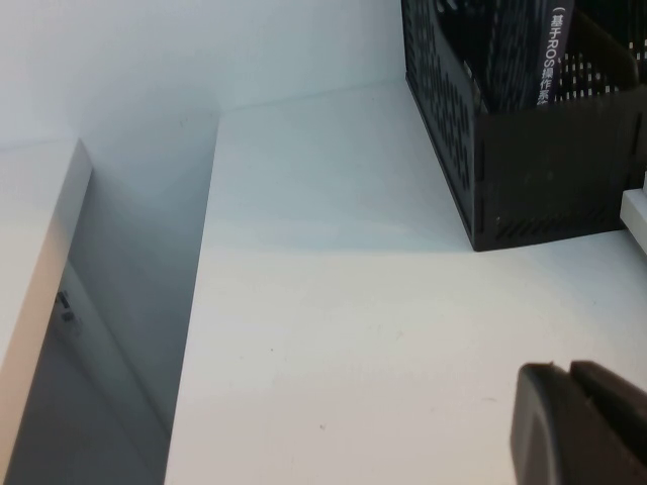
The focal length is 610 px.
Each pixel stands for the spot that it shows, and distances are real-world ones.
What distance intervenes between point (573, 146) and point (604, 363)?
11.6 cm

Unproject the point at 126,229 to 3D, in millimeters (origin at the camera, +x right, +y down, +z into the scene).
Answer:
(-205, -22, 652)

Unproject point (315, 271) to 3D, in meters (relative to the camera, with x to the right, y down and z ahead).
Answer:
(-0.002, 0.013, 0.385)

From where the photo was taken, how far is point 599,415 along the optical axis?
8.9 centimetres

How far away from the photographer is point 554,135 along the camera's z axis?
326mm

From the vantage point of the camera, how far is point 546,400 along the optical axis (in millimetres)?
95

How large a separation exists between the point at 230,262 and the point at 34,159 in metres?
0.27

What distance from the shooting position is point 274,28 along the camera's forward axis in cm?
53.3

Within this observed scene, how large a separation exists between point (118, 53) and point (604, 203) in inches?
16.12

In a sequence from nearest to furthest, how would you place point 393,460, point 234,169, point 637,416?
point 637,416 < point 393,460 < point 234,169

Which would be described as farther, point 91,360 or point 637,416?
point 91,360

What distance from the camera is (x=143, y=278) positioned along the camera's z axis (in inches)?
27.38

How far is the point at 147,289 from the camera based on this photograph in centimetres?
70.7

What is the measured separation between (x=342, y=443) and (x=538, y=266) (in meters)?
0.16

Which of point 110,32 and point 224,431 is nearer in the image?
point 224,431

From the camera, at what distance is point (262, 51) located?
0.55 meters

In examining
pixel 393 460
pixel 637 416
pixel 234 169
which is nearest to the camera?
pixel 637 416

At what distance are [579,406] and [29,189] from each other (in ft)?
1.72

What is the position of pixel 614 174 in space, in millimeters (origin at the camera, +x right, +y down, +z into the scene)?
(164, -43, 344)

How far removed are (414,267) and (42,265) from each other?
0.27 meters

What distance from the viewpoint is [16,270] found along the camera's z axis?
0.44 m

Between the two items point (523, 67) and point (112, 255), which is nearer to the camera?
point (523, 67)

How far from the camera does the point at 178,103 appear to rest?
0.57m
